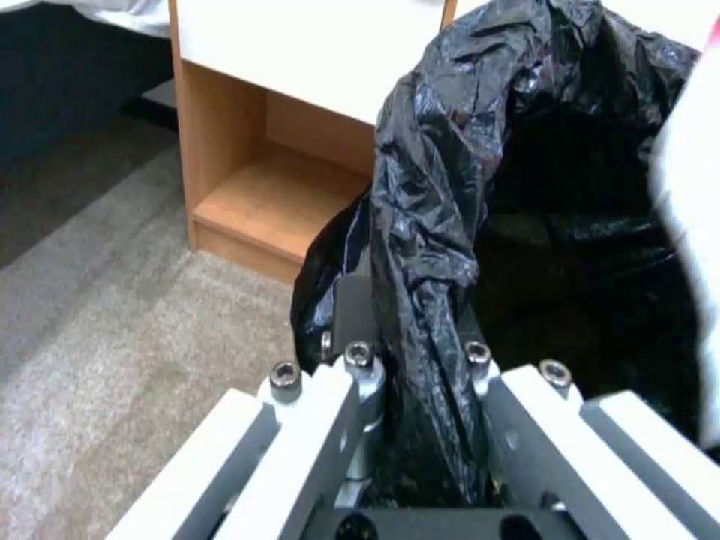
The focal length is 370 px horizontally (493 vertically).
Operator: Could you work out the distance between pixel <95, 185> and pixel <228, 187>? (Unit: centimeters) A rough figure will do.
Robot: roughly 30 centimetres
Operator: the depth at pixel <461, 121>? (Unit: centimeters) A rough figure will do.
Robot: Approximately 11 centimetres.
Operator: Estimate depth: pixel <228, 187>. (Unit: centimeters) A rough figure will do.
Robot: Pixel <228, 187> sits about 73 centimetres away.
Operator: How far is pixel <85, 154> from me, looking through this camera? (Unit: centimeters) A rough figure will do.
Robot: Close to 83 centimetres.
Operator: What's the camera's distance to pixel <529, 64>? (Unit: centimeters) A rough figure will do.
Robot: Pixel <529, 64> sits about 12 centimetres away.
Operator: What's the camera depth reading for pixel <95, 185>? (Unit: centimeters) A rough figure will do.
Robot: About 77 centimetres from the camera.
Operator: Compared with pixel <493, 66>, is pixel <409, 496> closer to the camera? Answer yes or no.
Robot: yes
